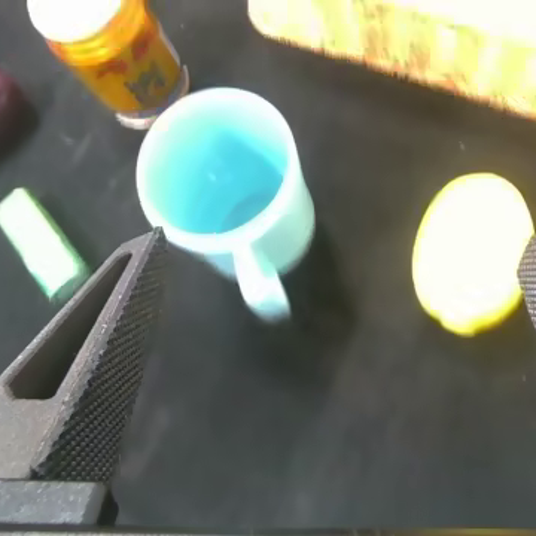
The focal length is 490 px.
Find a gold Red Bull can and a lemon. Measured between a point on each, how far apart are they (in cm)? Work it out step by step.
Gold Red Bull can: pixel (104, 34), depth: about 27.5 cm
Lemon: pixel (475, 231), depth: about 25.0 cm
Offset in the image plane: about 23.4 cm
Depth offset = 27.5 - 25.0 = 2.5 cm
Distance = sqrt(offset in the image plane^2 + depth offset^2) = sqrt(23.4^2 + 2.5^2) = 23.5 cm
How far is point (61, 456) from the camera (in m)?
0.07
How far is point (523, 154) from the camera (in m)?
0.30
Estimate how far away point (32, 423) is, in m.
0.07
